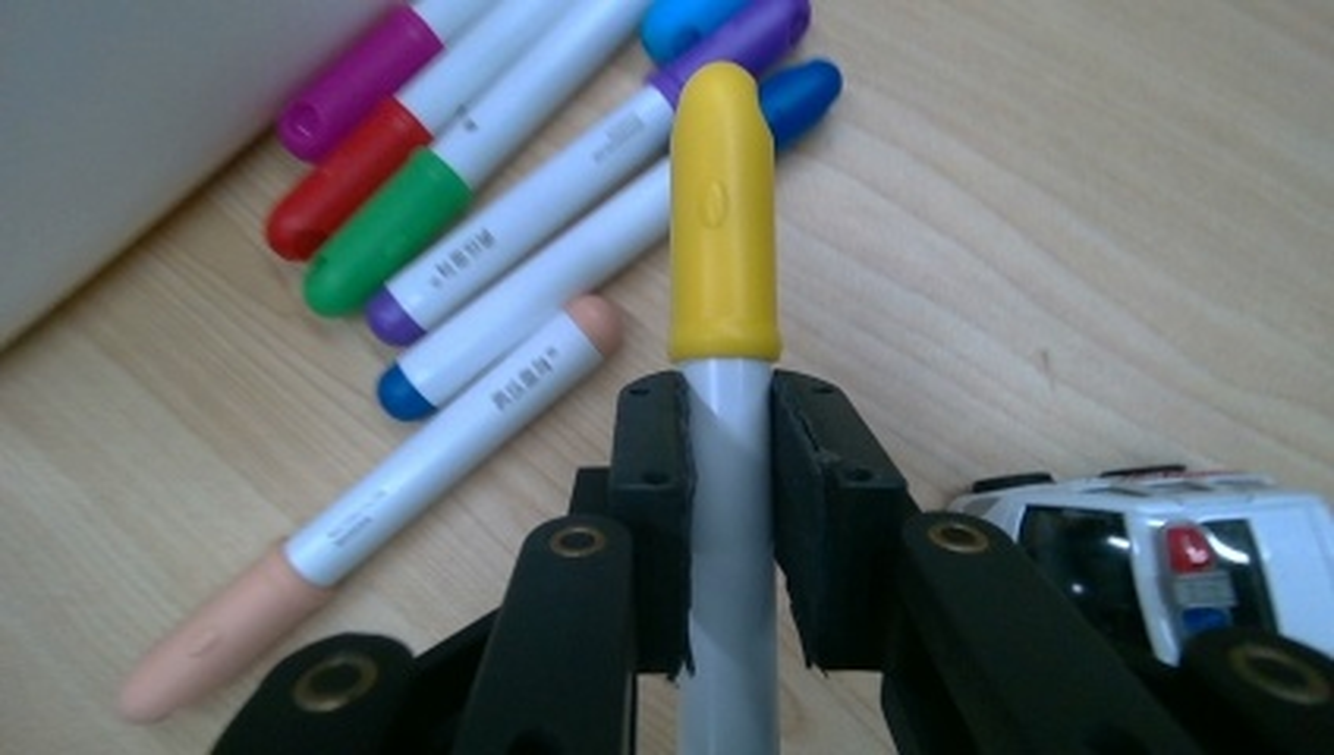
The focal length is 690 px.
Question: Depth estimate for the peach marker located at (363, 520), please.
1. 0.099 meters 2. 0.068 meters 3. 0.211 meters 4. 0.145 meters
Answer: 4

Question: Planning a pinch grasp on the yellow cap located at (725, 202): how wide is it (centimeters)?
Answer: 1.4 centimeters

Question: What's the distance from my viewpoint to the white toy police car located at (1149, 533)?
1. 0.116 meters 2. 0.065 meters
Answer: 1

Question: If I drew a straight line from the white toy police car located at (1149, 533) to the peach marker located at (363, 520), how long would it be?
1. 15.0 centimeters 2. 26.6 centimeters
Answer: 1

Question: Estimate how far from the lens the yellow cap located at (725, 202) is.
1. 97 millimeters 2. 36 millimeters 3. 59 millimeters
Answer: 1

